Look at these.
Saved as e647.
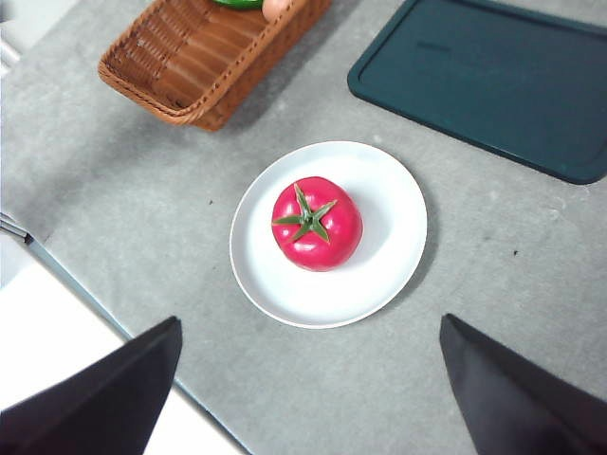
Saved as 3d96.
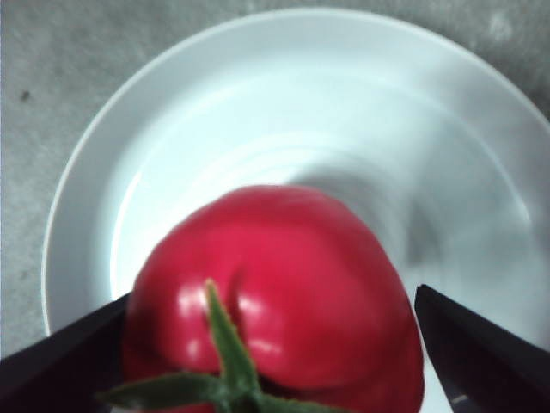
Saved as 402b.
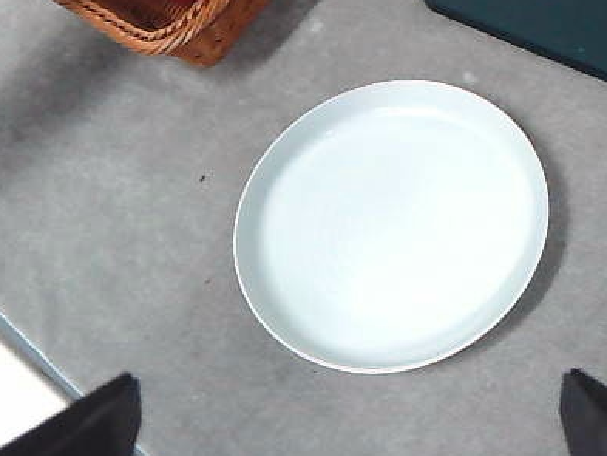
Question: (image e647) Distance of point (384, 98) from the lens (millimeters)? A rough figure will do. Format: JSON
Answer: {"estimate_mm": 442}

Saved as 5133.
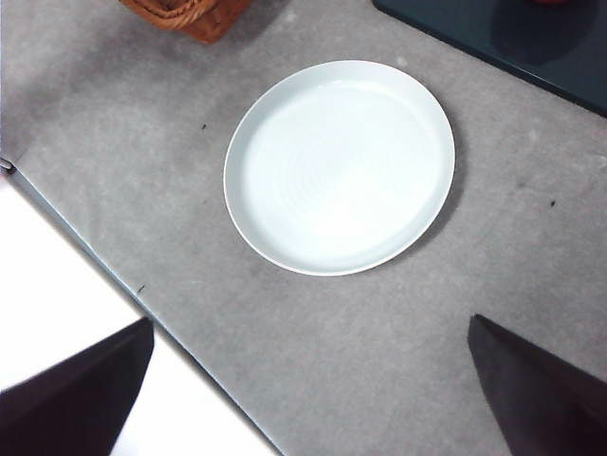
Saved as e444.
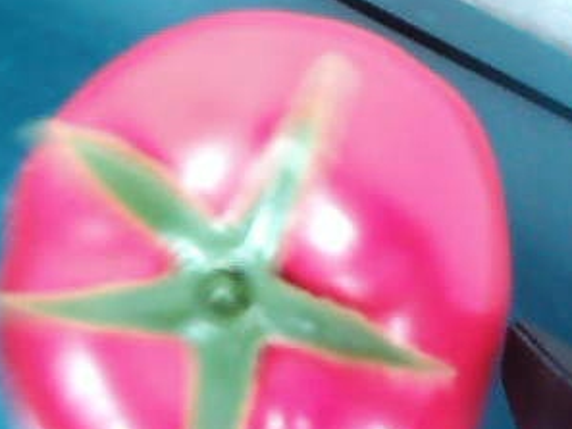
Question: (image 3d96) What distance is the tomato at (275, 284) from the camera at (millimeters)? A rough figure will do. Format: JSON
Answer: {"estimate_mm": 77}

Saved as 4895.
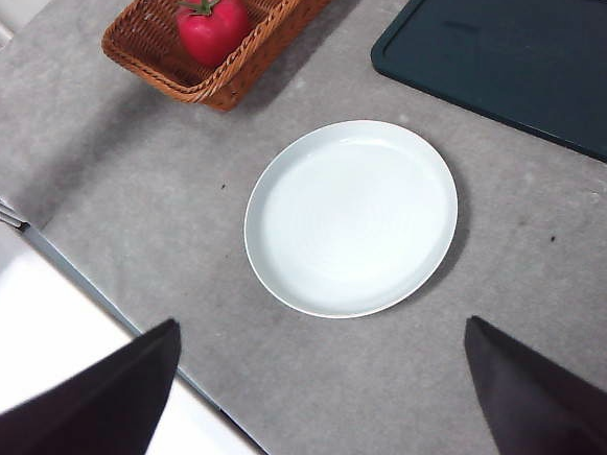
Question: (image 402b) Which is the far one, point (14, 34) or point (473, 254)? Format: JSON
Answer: {"estimate": "point (14, 34)"}

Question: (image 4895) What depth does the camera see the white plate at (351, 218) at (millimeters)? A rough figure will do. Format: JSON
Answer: {"estimate_mm": 411}

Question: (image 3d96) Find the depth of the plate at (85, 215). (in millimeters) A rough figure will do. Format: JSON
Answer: {"estimate_mm": 151}

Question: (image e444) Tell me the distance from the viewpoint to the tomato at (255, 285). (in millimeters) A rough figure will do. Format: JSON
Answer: {"estimate_mm": 104}

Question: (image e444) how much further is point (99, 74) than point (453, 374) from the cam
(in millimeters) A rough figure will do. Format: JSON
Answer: {"estimate_mm": 67}

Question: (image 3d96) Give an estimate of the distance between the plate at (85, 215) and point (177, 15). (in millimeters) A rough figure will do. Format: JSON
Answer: {"estimate_mm": 86}

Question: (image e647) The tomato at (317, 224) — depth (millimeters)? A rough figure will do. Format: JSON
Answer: {"estimate_mm": 340}

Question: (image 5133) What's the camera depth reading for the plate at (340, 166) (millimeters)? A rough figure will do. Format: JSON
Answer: {"estimate_mm": 352}

